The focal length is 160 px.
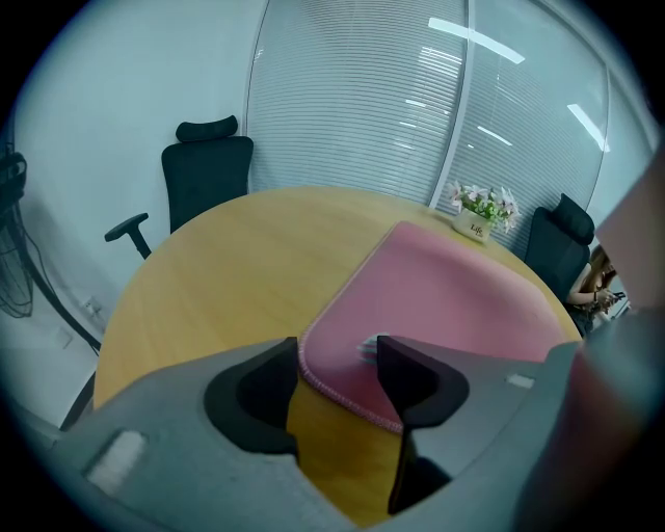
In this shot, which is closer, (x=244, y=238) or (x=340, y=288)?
(x=340, y=288)

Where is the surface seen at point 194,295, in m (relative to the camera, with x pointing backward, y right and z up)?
(-0.122, -0.137, -0.033)

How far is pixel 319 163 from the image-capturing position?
73.3 cm

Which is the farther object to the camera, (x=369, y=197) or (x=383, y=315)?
(x=369, y=197)

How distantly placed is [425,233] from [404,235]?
84 millimetres

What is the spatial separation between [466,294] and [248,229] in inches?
13.69

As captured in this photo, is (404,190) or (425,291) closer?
(425,291)

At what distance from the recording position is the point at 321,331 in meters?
0.120

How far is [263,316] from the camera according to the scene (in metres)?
0.122

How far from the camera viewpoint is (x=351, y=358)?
0.342 feet

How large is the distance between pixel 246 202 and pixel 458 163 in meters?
0.867

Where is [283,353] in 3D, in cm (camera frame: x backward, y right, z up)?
(-7.0, -2.6, -4.6)

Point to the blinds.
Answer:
(498,94)

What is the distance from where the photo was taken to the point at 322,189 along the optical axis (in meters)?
0.569

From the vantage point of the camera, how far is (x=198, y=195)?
0.640m

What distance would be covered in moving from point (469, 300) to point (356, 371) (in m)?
0.183

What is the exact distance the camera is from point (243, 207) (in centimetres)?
31.8

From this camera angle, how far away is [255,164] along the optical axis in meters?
0.820
